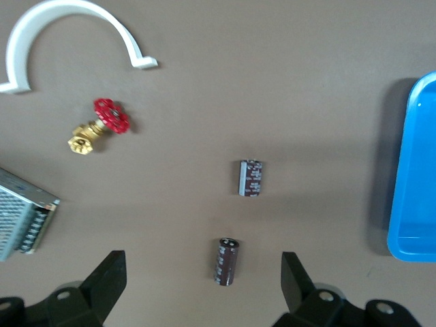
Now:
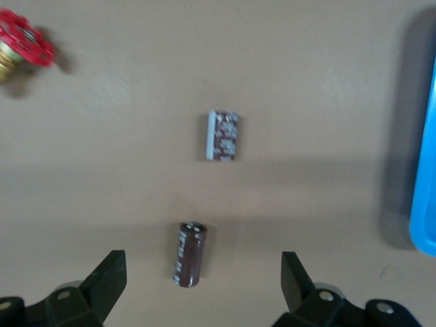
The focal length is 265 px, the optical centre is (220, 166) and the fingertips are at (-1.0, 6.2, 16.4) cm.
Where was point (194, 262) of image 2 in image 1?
[230, 268]
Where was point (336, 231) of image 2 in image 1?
[334, 243]
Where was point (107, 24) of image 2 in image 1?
[165, 97]
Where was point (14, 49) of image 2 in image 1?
[106, 124]
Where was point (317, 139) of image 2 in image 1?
[319, 178]
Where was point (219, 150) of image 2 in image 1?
[249, 190]
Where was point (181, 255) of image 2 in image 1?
[221, 263]
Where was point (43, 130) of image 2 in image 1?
[118, 174]
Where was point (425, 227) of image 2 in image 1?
[398, 239]
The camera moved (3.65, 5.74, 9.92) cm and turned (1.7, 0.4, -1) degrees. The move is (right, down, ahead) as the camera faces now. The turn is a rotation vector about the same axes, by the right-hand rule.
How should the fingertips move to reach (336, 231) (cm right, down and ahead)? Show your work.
Same point in image 1: (334, 243)
Lens distortion: small
Corrected for the turn = (334, 243) rotated by (-1.7, -0.4, 1) degrees = (331, 253)
Disparity in y = 253 - 231 = 22 px
Pixels from centre = 253 - 166 = 87 px
Depth = (focal length · move down - pixels from centre · move ahead) / disparity = (265 · 5.74 - 87 · 9.92) / 22 = (1521.1 - 863.04) / 22 = 658.06 / 22 = 29.9 cm
Right of the camera ≈ 13.3 cm
Down from the camera ≈ 7.5 cm
Offset = (right, down, depth) - fingertips = (13.3, 7.5, 29.9) - (-1.0, 6.2, 16.4) = (14.3, 1.3, 13.5) cm
Between the fingers? no
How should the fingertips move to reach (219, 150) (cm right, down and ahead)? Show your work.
Same point in image 1: (249, 190)
Lens distortion: small
Corrected for the turn = (249, 190) rotated by (-1.7, -0.4, 1) degrees = (247, 198)
Disparity in y = 198 - 150 = 48 px
Pixels from centre = 198 - 166 = 32 px
Depth = (focal length · move down - pixels from centre · move ahead) / disparity = (265 · 5.74 - 32 · 9.92) / 48 = (1521.1 - 317.44) / 48 = 1203.66 / 48 = 25.1 cm
Right of the camera = (x - centre x) · depth / focal length = (219 - 220) · 25.1 / 265 = -0.1 cm
Down from the camera = (y - centre y) · depth / focal length = (150 - 166) · 25.1 / 265 = -1.5 cm
Offset = (right, down, depth) - fingertips = (-0.1, -1.5, 25.1) - (-1.0, 6.2, 16.4) = (0.9, -7.7, 8.7) cm
Between the fingers? no
